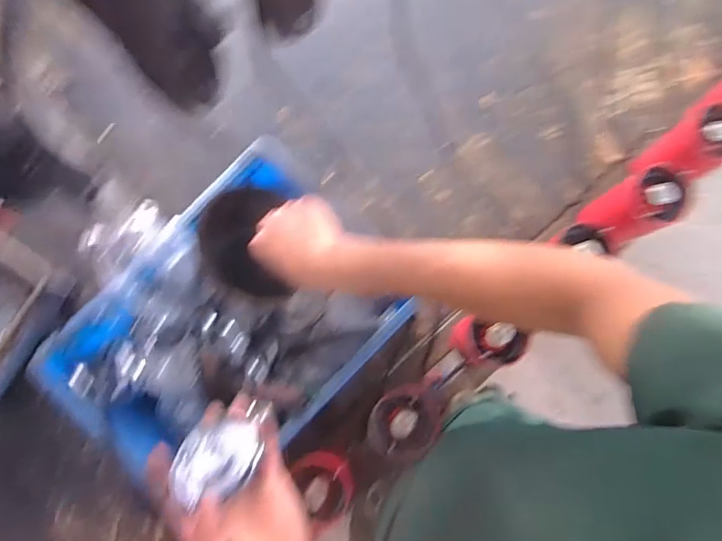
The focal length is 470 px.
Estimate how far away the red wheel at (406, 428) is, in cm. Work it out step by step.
Edges: (407, 383), (406, 465)
True span ≈ 9.6 cm
Span in pixels = √((407 − 406)² + (465 − 383)²) = 82 px
Depth = focal length × true span / span in pixels = 470 × 9.6 / 82 = 55.0 cm
